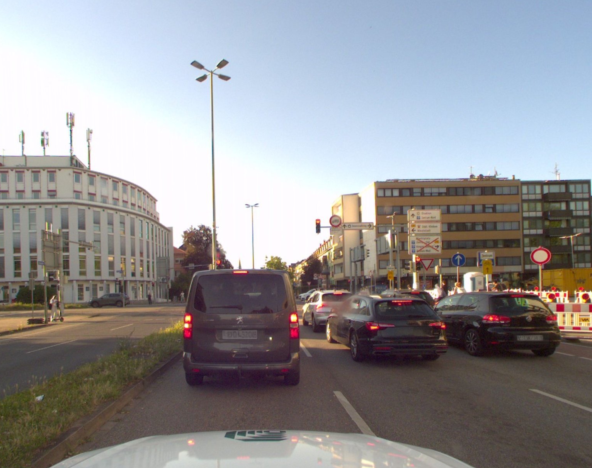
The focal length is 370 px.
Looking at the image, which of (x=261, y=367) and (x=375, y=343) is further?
(x=375, y=343)

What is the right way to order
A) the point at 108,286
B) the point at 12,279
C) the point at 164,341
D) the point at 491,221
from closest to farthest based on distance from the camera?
1. the point at 164,341
2. the point at 12,279
3. the point at 108,286
4. the point at 491,221

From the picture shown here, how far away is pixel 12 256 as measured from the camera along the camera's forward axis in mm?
51969

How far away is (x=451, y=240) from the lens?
63709 mm

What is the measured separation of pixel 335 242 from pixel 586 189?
40216mm

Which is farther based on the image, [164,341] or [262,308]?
[164,341]

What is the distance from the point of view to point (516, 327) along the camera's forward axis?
8458 millimetres

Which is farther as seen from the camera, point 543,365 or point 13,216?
point 13,216

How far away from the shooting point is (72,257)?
53743mm

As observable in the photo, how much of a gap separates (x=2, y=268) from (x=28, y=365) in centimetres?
5845

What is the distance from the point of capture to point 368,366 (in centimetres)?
730

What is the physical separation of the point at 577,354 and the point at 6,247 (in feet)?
217

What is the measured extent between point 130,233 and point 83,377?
63316 millimetres

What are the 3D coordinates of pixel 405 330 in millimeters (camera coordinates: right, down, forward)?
(2072, 1872, 7423)

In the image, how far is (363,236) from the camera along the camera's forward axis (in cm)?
6737

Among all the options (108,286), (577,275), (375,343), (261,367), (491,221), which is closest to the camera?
(261,367)

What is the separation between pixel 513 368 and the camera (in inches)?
289

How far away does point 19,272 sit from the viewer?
57.2 metres

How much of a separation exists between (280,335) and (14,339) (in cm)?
1326

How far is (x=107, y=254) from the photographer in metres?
58.1

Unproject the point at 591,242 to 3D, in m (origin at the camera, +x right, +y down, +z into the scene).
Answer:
(46.92, 2.03, 67.36)

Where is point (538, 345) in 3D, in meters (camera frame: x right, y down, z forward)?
(5.10, 2.40, 8.45)

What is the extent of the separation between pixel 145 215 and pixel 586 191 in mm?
74717
